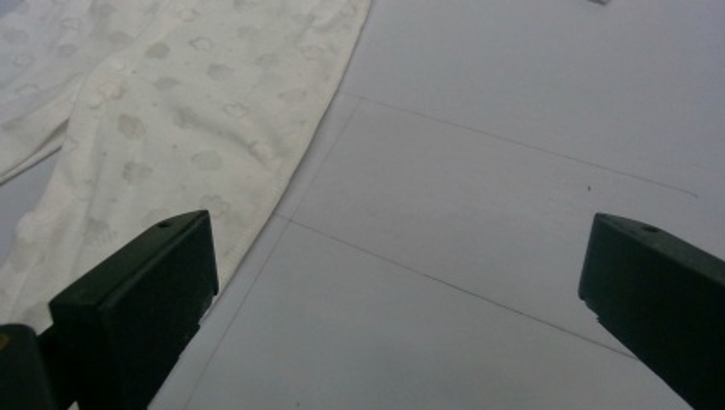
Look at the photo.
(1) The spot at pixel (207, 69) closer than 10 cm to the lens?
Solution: No.
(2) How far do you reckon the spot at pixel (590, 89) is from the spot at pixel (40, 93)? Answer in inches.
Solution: Roughly 14.2 in in a straight line.
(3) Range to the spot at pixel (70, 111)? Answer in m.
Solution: 0.234 m, roughly.
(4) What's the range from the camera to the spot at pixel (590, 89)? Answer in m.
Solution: Looks like 0.223 m.
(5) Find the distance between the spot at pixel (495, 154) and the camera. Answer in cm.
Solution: About 20.8 cm.
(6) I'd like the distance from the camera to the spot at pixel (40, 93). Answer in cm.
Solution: Somewhere near 25.4 cm.
